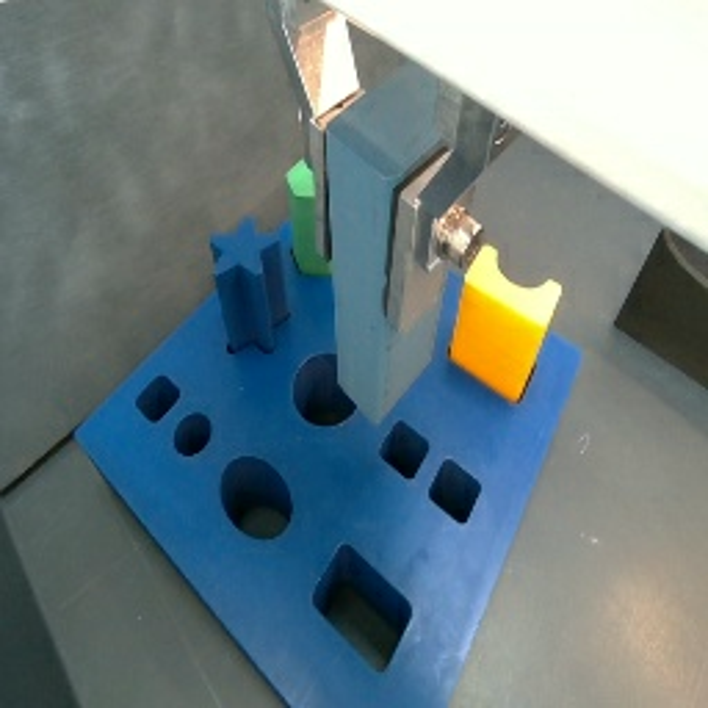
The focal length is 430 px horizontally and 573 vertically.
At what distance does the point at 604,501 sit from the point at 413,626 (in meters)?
0.165

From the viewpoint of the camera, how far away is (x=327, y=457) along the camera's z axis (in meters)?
0.248

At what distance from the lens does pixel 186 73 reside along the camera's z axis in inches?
14.00

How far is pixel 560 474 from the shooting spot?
0.296 metres

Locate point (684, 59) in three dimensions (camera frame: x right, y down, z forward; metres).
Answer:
(0.047, -0.031, 0.060)

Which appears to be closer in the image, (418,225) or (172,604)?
(418,225)

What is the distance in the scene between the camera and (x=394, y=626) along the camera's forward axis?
9.54 inches

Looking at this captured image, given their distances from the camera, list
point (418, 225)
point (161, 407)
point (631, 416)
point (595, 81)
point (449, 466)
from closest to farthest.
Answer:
1. point (595, 81)
2. point (418, 225)
3. point (449, 466)
4. point (161, 407)
5. point (631, 416)

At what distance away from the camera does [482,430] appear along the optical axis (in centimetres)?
25.5

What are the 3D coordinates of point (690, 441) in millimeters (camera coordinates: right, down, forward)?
(248, 45, 308)

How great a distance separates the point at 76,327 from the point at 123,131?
0.388 ft

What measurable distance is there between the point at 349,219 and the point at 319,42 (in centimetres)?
3.8

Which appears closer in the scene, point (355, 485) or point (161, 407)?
point (355, 485)

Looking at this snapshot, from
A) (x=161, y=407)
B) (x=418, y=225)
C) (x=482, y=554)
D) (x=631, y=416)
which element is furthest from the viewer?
(x=631, y=416)

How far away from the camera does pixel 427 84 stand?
0.133m

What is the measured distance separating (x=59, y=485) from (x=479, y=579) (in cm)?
27.6

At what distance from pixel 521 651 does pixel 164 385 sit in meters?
0.247

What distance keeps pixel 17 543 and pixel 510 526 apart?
0.302 m

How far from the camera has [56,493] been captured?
29.2cm

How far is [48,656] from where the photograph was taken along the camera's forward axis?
0.236m

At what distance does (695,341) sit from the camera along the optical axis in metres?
0.322

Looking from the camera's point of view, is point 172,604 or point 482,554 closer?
point 482,554

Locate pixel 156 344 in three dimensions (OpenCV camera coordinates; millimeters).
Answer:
(-150, -8, 341)
